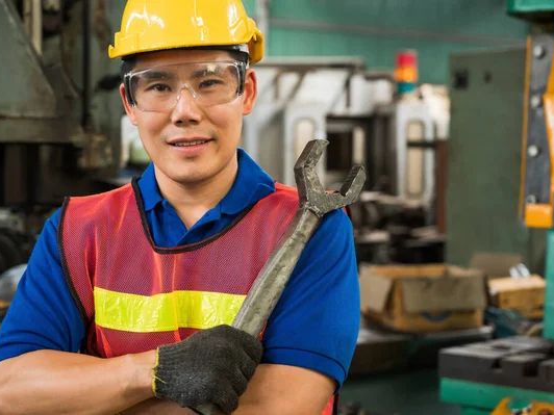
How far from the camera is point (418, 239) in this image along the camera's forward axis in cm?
881

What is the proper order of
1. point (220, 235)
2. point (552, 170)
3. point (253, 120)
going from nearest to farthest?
point (220, 235) < point (552, 170) < point (253, 120)

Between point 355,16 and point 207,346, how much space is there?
46.6ft

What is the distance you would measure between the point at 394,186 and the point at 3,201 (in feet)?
19.6

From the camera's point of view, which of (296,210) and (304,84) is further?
(304,84)

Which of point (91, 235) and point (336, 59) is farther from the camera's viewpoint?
point (336, 59)

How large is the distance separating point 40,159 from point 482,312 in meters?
2.52

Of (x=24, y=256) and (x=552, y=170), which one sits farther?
(x=24, y=256)

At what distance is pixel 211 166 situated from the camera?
1.61 m

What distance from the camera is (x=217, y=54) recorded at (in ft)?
5.29

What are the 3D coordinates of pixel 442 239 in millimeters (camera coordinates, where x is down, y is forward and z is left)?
(318, 8791, -1626)

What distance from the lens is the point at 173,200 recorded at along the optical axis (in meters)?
1.70

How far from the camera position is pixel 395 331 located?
15.2 ft

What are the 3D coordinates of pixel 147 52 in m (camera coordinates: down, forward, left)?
(-0.28, 1.61, 0.23)

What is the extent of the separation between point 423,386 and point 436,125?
5346 mm

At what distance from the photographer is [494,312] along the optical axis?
4.87 metres

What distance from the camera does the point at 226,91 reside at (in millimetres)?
1615

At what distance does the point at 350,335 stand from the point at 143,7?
701mm

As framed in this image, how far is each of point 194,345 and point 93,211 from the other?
0.40 metres

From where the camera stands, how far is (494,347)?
3062 millimetres

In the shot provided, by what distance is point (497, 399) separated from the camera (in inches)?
113

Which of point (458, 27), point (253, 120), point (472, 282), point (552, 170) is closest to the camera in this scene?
point (552, 170)

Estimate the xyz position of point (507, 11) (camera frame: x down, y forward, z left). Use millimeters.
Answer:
(-617, 2808, -727)
